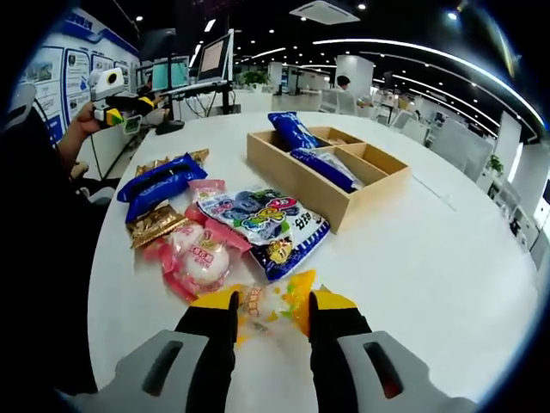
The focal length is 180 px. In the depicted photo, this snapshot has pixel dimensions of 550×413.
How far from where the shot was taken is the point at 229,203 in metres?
0.168

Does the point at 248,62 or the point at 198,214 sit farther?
the point at 248,62

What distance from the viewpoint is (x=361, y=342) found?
0.049m

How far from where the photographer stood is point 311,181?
0.603ft

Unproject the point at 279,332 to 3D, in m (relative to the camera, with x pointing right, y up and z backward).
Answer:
(0.004, -0.084, -0.102)

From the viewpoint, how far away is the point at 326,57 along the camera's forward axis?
374.9cm

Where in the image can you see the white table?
(430, 258)

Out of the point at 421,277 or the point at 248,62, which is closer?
the point at 421,277

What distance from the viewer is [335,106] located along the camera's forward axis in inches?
102.82

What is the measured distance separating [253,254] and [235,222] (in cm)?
3.0

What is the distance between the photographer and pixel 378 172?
20.7 centimetres

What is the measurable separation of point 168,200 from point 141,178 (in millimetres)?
47

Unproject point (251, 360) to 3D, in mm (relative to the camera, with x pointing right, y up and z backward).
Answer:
(-14, -97, -85)

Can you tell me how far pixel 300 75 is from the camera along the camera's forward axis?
424.1 cm

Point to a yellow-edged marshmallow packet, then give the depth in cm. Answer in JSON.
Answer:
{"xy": [267, 305], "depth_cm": 9.6}

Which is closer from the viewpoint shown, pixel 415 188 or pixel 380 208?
pixel 380 208

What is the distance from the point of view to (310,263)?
0.488 ft

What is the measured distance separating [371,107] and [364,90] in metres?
2.029

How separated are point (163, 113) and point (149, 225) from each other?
8.663 feet
